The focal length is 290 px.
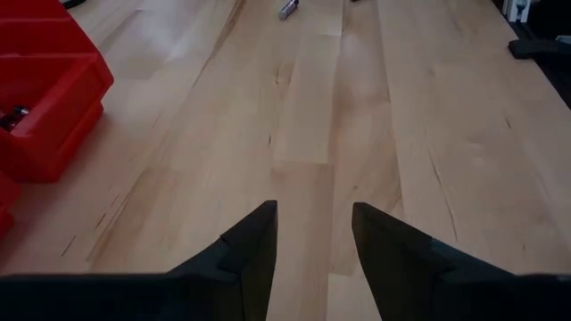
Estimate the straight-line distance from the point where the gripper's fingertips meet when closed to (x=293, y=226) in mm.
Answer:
74

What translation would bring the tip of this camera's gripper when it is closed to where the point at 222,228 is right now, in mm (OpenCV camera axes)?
(-51, 22, 72)

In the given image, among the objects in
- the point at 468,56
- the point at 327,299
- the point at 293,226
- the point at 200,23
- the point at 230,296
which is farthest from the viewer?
the point at 200,23

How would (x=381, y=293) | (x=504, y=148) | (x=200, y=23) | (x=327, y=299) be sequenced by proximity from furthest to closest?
(x=200, y=23)
(x=504, y=148)
(x=327, y=299)
(x=381, y=293)

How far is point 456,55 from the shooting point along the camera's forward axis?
0.978ft

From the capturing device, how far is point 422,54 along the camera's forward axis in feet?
0.988

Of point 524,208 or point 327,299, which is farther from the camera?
point 524,208

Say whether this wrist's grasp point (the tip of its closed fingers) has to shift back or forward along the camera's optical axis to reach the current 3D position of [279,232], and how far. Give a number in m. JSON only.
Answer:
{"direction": "forward", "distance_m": 0.069}

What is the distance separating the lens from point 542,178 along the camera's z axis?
0.649 ft

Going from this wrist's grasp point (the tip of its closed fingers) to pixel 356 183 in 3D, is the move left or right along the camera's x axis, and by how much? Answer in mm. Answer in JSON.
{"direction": "right", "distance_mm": 38}

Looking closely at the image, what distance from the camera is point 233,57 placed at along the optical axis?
30.7cm

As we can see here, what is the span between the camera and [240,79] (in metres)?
0.281

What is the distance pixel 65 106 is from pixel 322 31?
266 mm

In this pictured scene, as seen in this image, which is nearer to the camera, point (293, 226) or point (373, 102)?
point (293, 226)

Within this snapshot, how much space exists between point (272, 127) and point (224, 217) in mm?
86

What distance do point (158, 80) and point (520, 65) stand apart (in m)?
0.361

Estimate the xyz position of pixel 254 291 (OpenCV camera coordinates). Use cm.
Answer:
(-0.8, 3.0, 6.8)

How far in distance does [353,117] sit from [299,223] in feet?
0.358

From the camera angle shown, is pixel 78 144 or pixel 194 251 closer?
pixel 194 251

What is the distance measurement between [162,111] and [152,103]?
16 mm

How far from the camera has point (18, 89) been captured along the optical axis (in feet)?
0.790

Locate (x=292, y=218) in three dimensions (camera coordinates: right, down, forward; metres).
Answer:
(0.003, 0.036, 0.184)

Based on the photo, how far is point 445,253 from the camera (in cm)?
6.5

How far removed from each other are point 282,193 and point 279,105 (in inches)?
3.64

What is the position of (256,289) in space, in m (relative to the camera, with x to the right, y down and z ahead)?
(-0.008, 0.031, 0.070)

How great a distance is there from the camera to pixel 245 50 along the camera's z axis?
1.035ft

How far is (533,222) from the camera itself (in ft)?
0.583
